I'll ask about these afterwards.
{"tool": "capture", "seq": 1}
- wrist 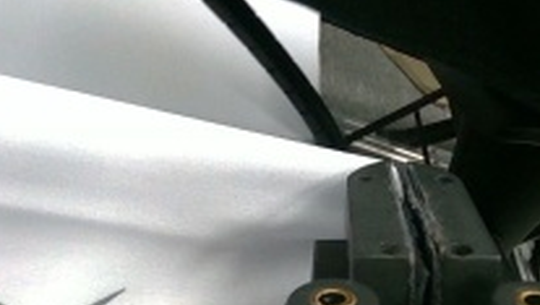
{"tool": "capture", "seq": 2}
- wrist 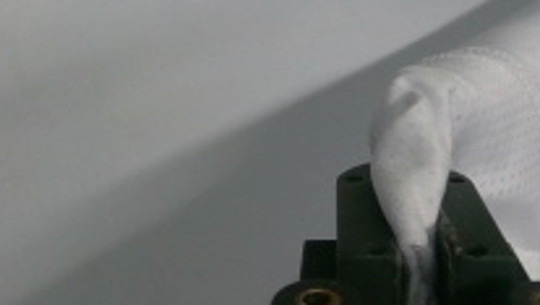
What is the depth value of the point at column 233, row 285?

0.137 m

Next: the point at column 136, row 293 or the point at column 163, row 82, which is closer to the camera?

The point at column 136, row 293

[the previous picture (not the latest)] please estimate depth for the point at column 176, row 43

0.252 m

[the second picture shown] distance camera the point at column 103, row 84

0.157 m

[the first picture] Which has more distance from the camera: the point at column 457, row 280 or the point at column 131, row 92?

The point at column 131, row 92

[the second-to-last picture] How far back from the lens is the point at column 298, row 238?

0.154 m

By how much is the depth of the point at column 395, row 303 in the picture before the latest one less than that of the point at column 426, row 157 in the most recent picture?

0.022 m

